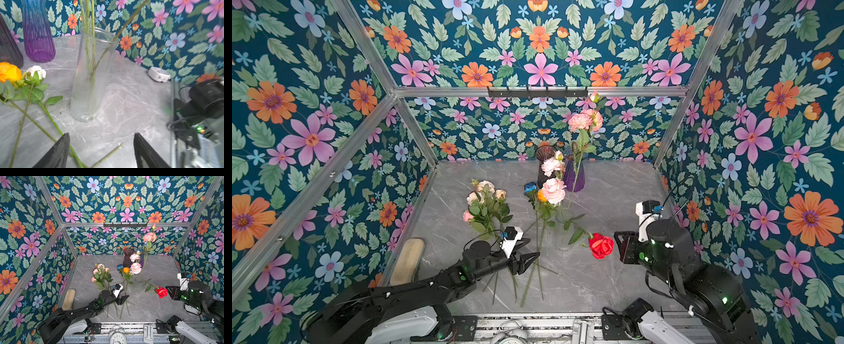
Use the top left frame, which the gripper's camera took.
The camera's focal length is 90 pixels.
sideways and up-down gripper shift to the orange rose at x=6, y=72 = 251 mm to the left / 6 mm up
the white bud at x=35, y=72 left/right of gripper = Left
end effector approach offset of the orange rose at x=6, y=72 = 177 mm
